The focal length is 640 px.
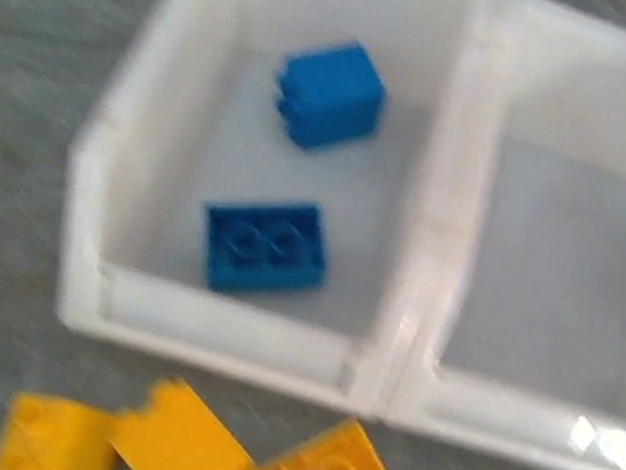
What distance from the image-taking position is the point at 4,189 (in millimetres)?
292

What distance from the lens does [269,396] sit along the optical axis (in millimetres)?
261

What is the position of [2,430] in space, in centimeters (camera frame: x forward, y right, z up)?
(24.5, -11.6, -7.3)

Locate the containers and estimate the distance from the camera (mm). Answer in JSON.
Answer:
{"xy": [233, 332], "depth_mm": 230}

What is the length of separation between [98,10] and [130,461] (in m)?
0.233

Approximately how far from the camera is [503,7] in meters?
0.267

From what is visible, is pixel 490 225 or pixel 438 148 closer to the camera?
pixel 438 148

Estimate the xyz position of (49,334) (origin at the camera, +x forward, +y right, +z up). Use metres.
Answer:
(0.264, -0.105, -0.040)

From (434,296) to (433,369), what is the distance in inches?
1.17

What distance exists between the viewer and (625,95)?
28.7 centimetres

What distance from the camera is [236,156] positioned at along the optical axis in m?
0.309

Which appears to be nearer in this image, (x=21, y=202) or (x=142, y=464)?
(x=142, y=464)

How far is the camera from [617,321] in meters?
0.290

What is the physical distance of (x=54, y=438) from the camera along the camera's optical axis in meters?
0.218

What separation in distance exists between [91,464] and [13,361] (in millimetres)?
59

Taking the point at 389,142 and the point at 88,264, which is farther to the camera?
the point at 389,142

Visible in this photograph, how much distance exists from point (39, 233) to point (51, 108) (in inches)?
2.57

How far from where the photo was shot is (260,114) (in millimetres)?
321
